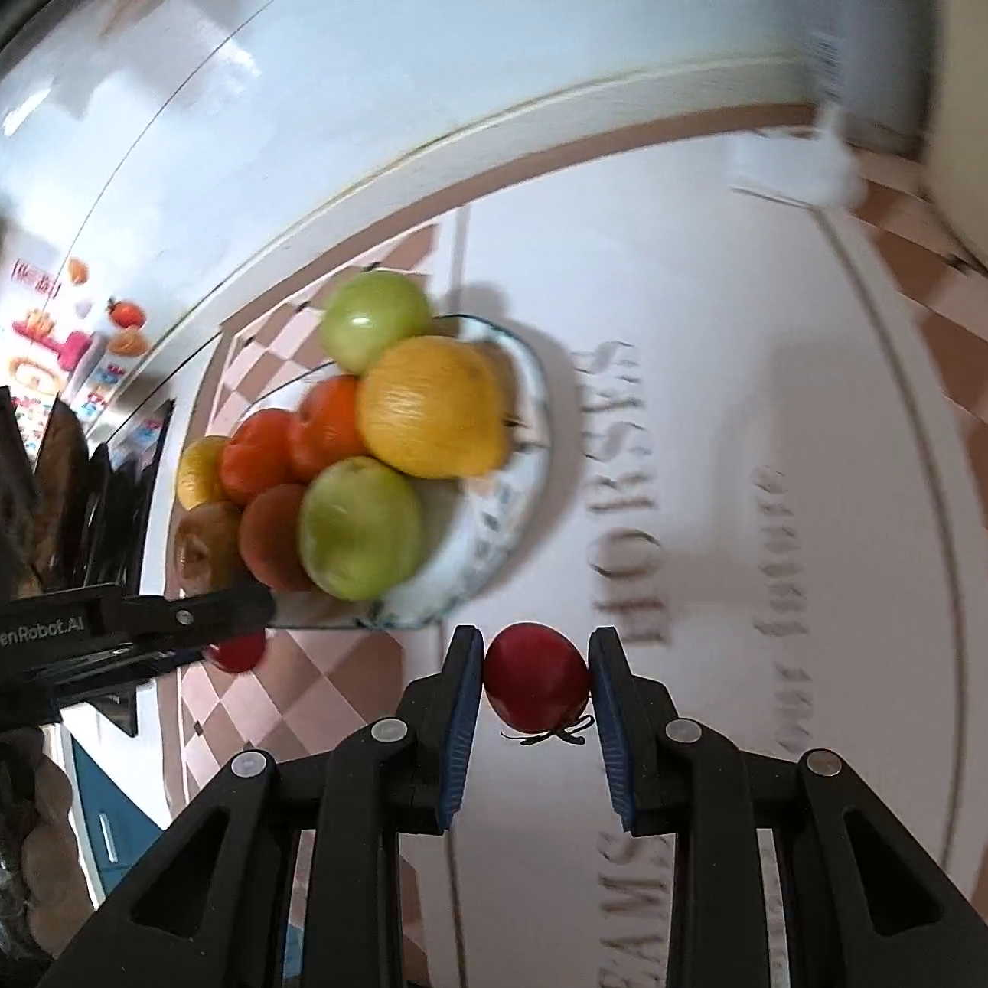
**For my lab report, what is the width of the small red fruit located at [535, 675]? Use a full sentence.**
Width-wise, the small red fruit located at [535, 675] comes in at 2.6 centimeters.

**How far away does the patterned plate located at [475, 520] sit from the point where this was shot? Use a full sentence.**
Along the camera's viewing axis, the patterned plate located at [475, 520] is 21.0 centimeters out.

